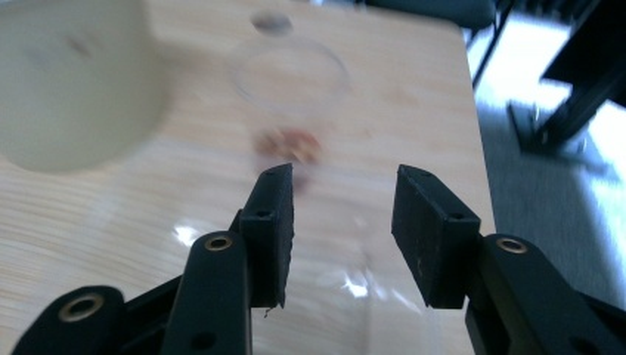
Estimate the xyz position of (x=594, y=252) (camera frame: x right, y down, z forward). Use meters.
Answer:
(0.881, 0.231, 0.992)

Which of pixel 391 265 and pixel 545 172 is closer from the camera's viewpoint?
pixel 391 265

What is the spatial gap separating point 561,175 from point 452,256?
1.418m

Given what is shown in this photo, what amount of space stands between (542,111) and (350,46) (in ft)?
4.574

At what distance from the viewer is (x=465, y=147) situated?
0.987ft

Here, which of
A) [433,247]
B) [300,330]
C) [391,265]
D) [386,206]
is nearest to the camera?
[433,247]

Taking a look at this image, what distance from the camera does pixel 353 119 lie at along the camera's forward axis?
1.020ft

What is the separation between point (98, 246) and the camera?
0.700 feet

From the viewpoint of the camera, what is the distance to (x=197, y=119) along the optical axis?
293 millimetres

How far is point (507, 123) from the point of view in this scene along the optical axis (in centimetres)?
132.5

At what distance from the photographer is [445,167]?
0.928ft

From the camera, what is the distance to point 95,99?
0.219m

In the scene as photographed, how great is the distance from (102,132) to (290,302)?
0.606 ft

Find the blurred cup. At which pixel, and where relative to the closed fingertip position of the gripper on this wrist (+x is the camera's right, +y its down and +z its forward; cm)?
(290, 145), offset (-2.4, -3.1, 11.6)

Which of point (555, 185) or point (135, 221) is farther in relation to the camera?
point (555, 185)

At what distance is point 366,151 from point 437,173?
6.4 cm

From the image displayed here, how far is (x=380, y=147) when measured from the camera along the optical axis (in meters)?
0.291

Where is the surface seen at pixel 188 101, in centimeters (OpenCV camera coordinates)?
(-11.8, -7.3, 30.6)
